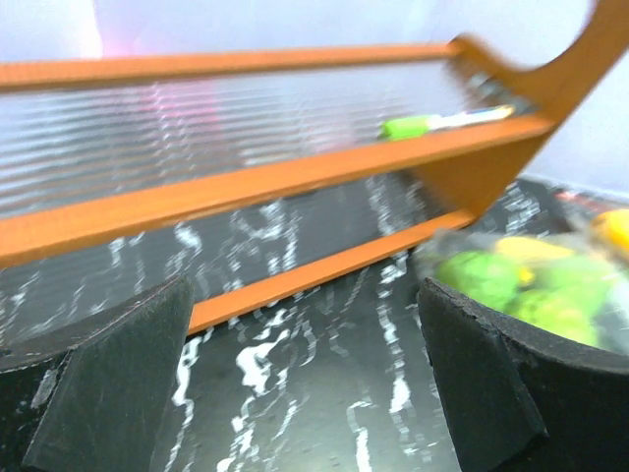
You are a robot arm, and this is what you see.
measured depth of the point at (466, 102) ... 34.3 centimetres
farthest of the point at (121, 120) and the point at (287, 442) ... The point at (287, 442)
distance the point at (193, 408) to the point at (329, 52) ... 31.6 centimetres
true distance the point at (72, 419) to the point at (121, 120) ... 20.0 centimetres
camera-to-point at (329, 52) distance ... 34.4 centimetres
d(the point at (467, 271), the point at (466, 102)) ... 15.1 centimetres
